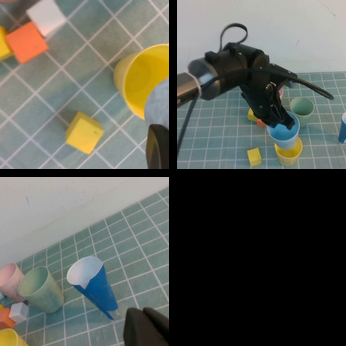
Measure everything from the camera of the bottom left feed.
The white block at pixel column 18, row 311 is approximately 4.1 centimetres in width.
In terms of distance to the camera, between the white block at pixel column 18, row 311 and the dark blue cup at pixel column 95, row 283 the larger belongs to the white block.
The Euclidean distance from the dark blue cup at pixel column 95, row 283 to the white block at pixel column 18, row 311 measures 24.9 centimetres.
